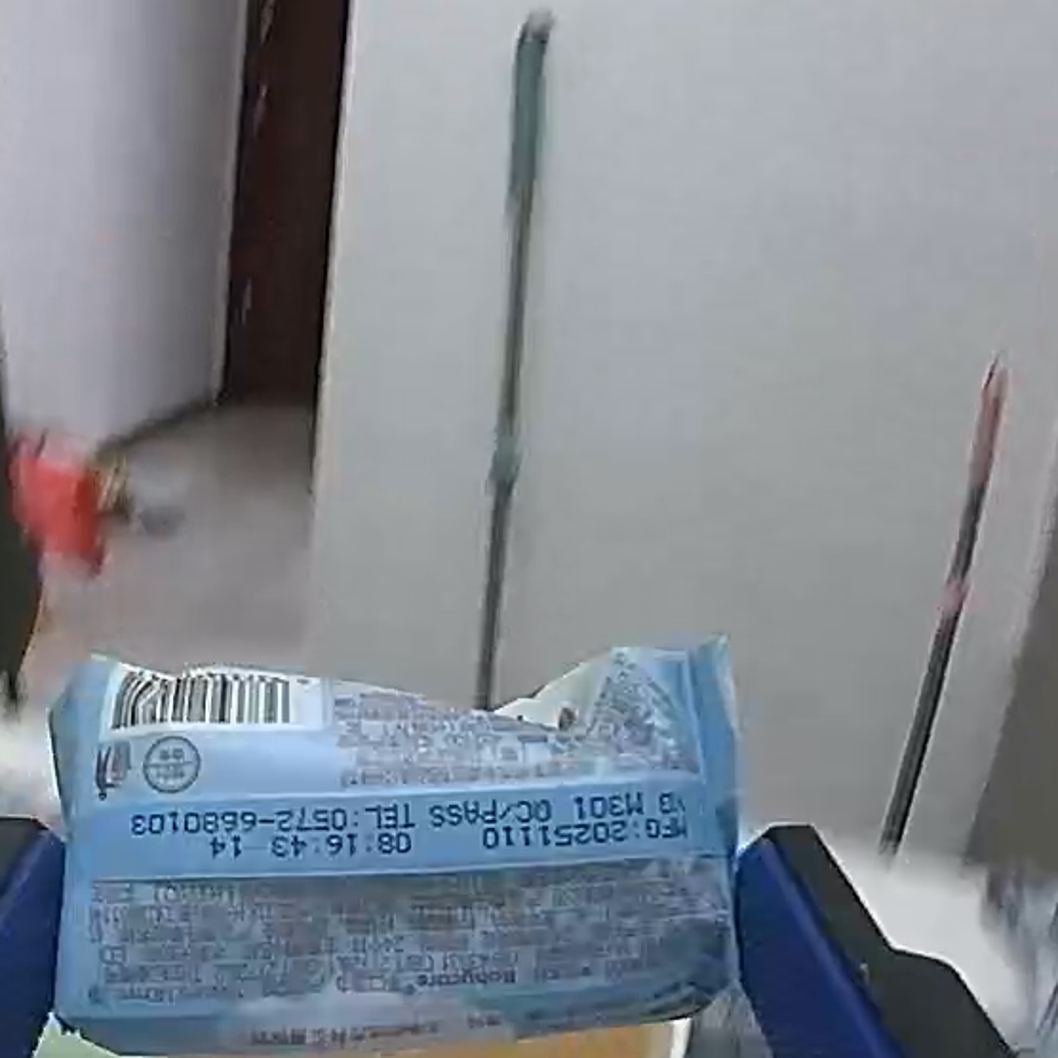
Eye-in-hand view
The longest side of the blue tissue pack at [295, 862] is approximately 68 mm.
